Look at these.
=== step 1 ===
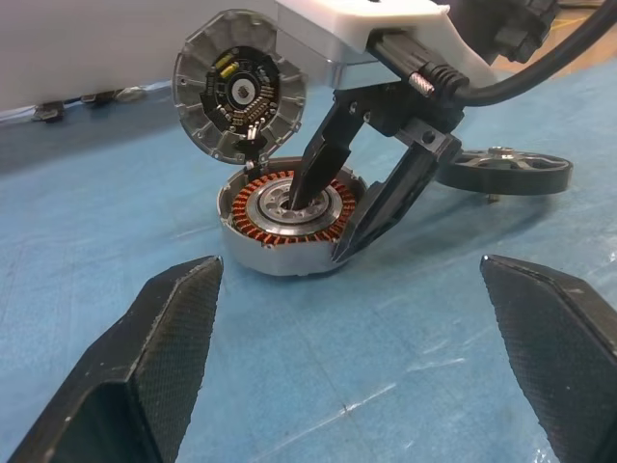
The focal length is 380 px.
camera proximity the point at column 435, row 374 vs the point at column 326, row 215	point at column 435, row 374
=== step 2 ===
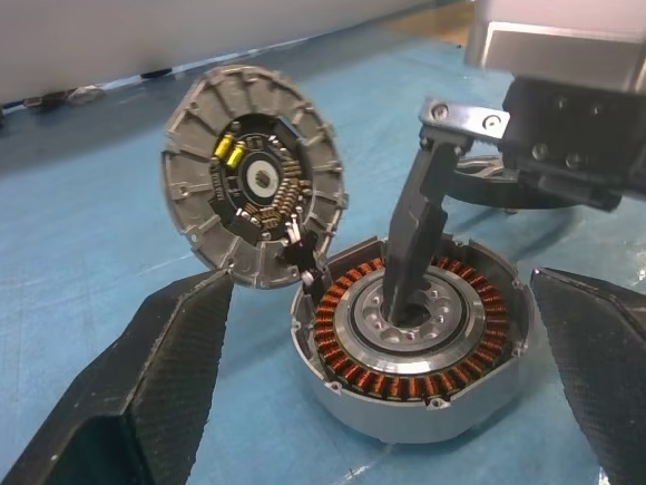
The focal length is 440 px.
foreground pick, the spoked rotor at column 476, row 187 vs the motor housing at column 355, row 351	motor housing
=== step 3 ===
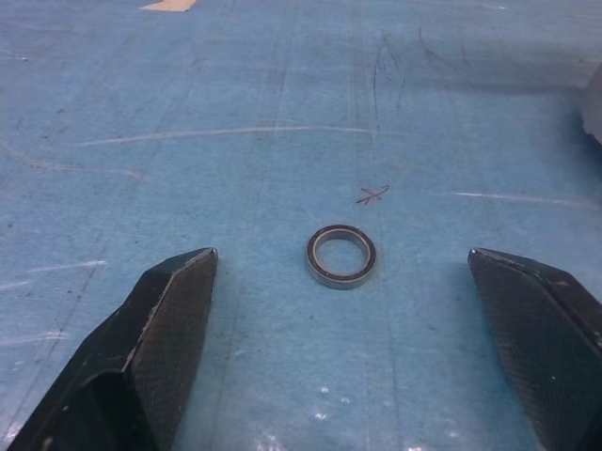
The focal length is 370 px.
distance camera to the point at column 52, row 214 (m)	0.122
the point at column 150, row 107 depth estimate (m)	0.160
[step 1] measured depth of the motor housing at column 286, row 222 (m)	0.222
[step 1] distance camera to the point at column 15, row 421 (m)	0.175
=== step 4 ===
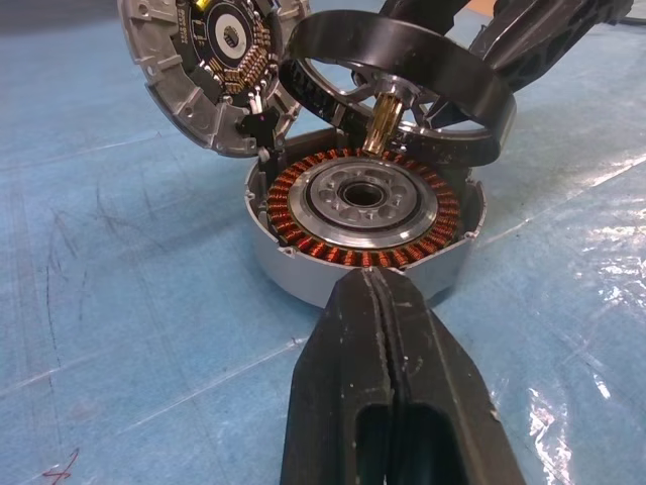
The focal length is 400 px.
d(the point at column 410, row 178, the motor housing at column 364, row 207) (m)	0.027
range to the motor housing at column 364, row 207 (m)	0.155
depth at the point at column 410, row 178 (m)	0.166
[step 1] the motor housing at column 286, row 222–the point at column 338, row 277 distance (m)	0.044
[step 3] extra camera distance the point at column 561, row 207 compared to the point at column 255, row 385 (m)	0.039
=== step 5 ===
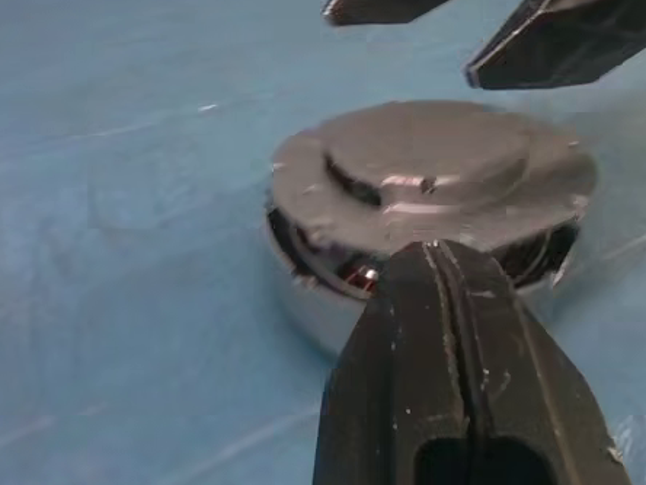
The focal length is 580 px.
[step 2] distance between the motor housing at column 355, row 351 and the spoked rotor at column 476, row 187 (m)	0.119
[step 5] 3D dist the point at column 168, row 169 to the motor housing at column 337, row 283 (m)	0.132
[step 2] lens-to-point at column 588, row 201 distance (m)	0.134
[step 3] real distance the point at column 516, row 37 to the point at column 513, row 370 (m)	0.215
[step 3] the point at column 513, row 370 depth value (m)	0.083
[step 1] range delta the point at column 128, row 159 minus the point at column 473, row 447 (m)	0.279
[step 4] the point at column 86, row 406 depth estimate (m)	0.126
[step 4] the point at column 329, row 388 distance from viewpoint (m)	0.060
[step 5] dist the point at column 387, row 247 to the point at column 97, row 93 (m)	0.227
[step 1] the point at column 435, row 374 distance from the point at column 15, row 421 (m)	0.194
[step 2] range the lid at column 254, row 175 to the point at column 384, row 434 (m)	0.111
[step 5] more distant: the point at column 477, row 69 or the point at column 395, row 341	point at column 477, row 69
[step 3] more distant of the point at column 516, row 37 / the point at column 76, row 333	point at column 516, row 37
